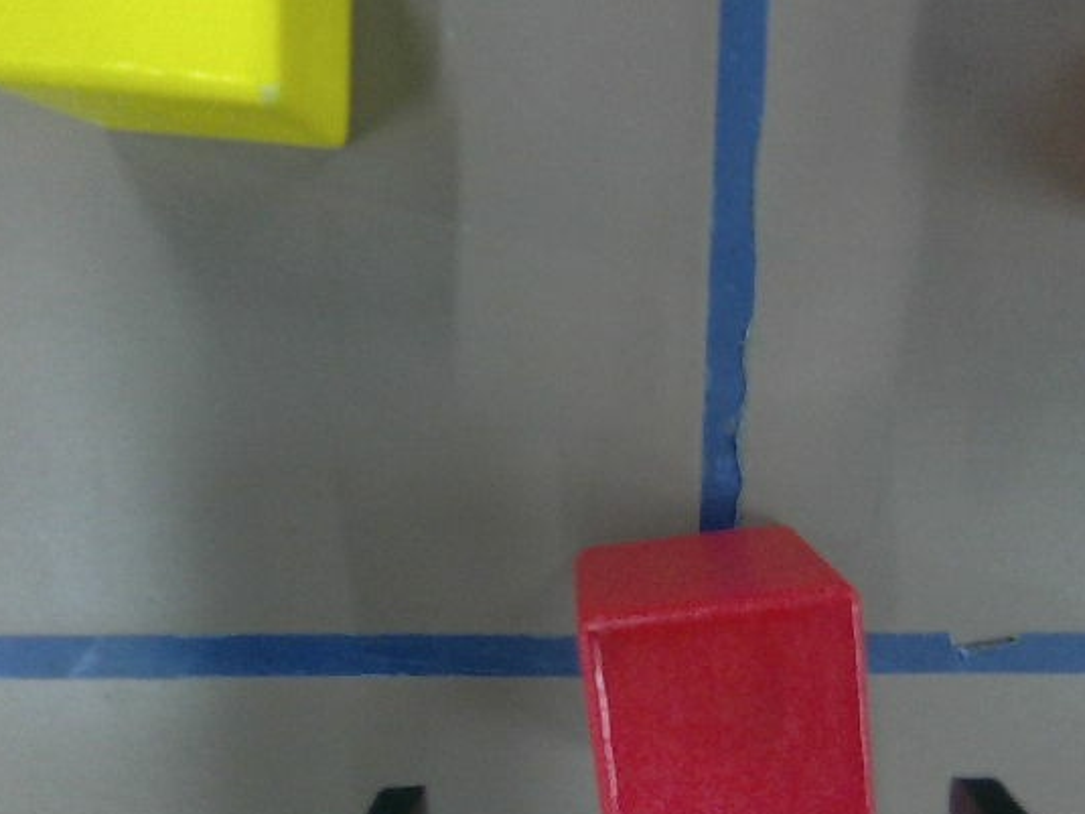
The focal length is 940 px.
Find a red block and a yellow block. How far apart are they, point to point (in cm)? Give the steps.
Red block: pixel (718, 638), depth ≈ 16.1 cm
Yellow block: pixel (187, 59), depth ≈ 13.8 cm
Gap across the image ≈ 12.0 cm
Depth gap = 16.1 - 13.8 = 2.3 cm
Total distance = sqrt(gap across the image^2 + depth gap^2) = sqrt(12.0^2 + 2.3^2) = 12.2 cm
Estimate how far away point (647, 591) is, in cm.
17.2
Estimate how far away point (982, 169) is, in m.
0.196
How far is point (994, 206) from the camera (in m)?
0.197
